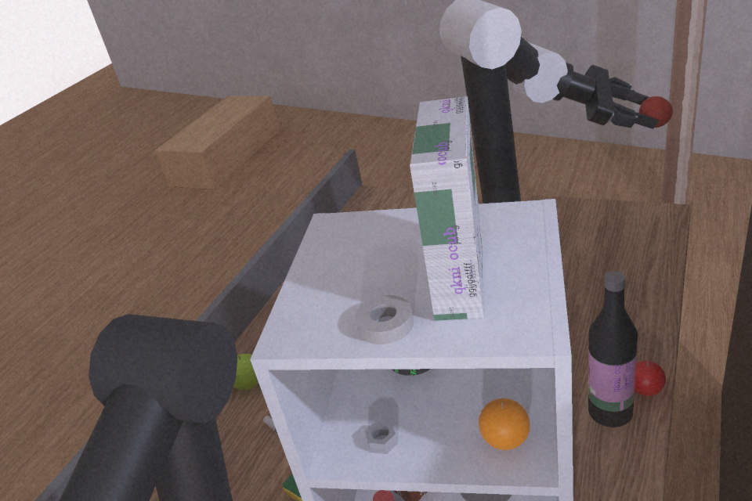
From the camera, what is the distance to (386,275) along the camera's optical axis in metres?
0.883

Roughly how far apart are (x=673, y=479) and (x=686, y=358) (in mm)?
471

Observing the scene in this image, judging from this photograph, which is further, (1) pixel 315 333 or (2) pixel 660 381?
(2) pixel 660 381

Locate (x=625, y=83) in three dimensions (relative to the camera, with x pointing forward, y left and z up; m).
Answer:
(1.351, -0.495, 0.332)

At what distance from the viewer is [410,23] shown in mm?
3641

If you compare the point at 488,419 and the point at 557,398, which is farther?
the point at 488,419

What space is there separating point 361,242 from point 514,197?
0.413 m

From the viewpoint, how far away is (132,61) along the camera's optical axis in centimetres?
526.2

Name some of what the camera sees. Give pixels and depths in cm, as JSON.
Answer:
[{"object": "bottle", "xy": [612, 358], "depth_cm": 109.7}, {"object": "box", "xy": [448, 208], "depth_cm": 70.3}]

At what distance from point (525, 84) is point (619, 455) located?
67.1 centimetres

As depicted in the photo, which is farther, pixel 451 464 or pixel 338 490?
pixel 338 490

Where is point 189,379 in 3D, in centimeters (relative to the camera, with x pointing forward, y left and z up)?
(66.2, 18.1, -12.5)

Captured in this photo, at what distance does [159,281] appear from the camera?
119.15 inches

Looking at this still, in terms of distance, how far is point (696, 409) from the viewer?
1972 millimetres

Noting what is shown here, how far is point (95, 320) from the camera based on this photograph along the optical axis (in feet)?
9.384

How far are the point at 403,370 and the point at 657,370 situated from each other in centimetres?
49.1

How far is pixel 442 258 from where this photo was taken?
2.429 feet

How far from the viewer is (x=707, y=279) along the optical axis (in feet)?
7.961
